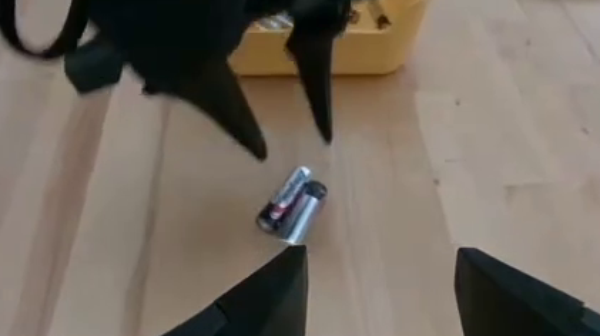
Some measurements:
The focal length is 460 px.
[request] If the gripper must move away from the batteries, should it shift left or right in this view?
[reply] Right
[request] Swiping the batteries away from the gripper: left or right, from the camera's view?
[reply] Left
